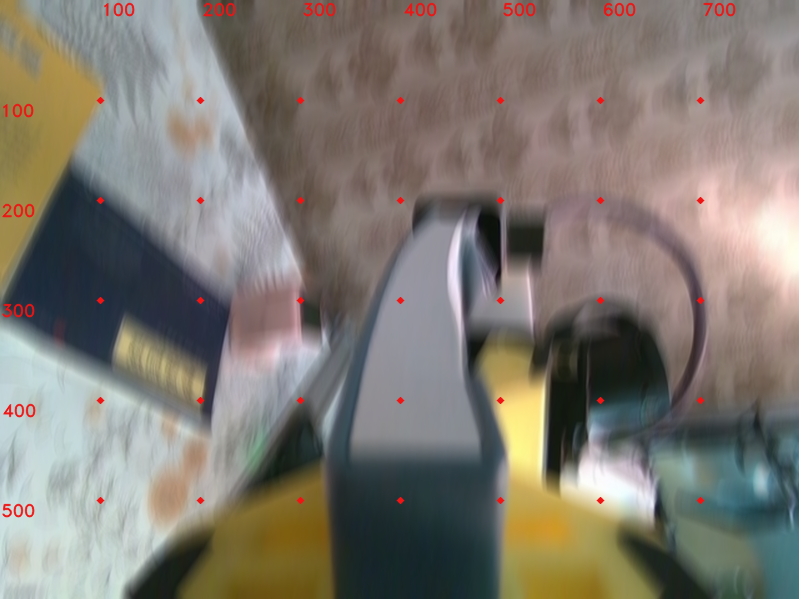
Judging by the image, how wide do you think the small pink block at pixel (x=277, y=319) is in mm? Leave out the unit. 89
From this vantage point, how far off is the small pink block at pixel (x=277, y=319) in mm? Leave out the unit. 452
